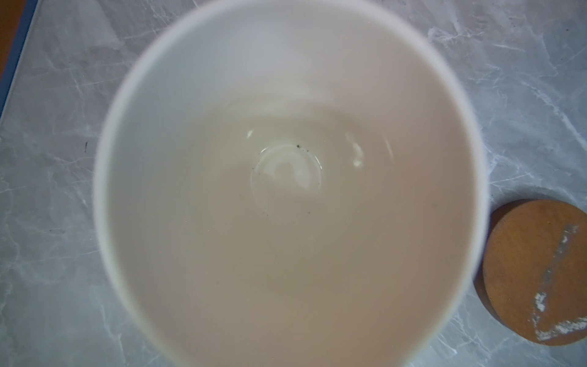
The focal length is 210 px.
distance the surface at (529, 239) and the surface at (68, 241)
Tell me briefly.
About 39.1 cm, straight-line.
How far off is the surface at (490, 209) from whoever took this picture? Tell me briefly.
I'd say 18.1 cm.
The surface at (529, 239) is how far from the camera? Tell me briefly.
Looks like 16.8 cm.
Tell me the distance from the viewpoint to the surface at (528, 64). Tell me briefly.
I'd estimate 18.8 cm.
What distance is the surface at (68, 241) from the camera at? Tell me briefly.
Around 18.1 cm.
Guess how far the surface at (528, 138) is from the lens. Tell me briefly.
18.4 cm, roughly.
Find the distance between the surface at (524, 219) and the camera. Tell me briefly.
16.9 cm.
